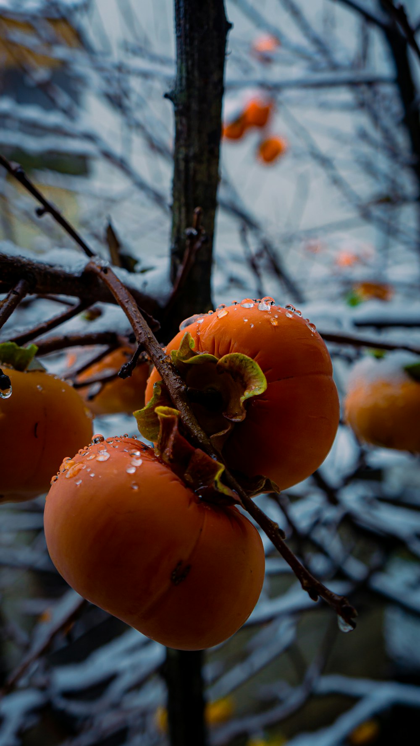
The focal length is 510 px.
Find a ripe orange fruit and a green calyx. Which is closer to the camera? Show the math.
Ripe orange fruit: pixel (152, 546), depth ≈ 14.9 cm
Green calyx: pixel (207, 390), depth ≈ 18.2 cm
Comparison: 14.9 < 18.2
Closer: ripe orange fruit
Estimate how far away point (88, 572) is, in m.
0.15
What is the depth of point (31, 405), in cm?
21.1
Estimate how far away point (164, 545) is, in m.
0.15
